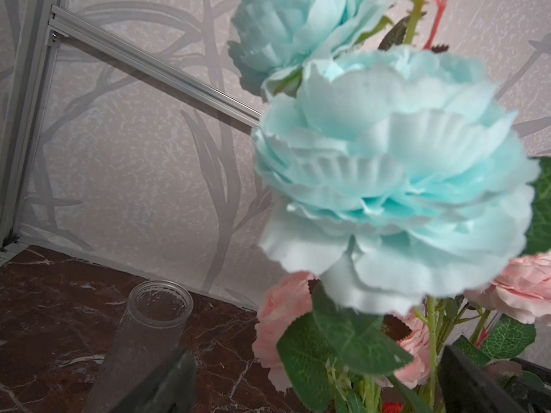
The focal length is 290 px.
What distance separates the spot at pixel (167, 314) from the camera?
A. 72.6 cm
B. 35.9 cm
B.
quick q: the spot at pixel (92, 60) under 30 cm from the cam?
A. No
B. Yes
A.
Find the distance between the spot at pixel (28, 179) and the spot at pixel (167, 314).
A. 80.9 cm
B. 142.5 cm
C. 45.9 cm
C.
